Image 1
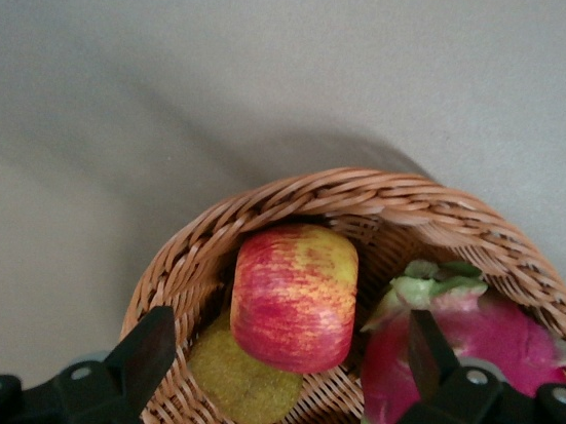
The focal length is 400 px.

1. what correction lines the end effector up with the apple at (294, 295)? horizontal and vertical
right: 0.0 in, up: 0.5 in
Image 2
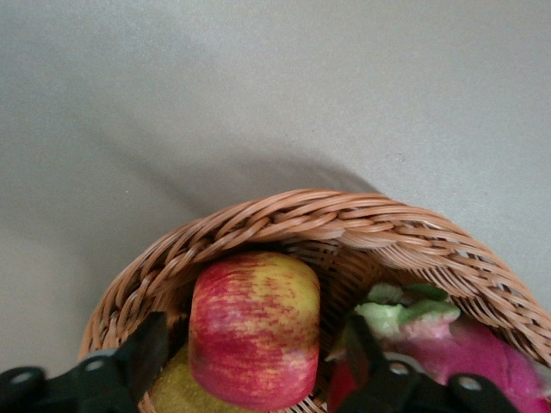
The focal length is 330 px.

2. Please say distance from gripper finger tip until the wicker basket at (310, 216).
2.7 in
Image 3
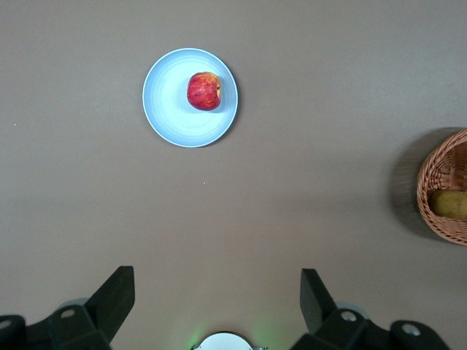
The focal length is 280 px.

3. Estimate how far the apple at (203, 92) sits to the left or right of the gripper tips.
left: 2.0 in
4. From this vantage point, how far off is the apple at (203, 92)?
20.9 in
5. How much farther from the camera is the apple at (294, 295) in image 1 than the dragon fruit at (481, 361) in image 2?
1.4 in
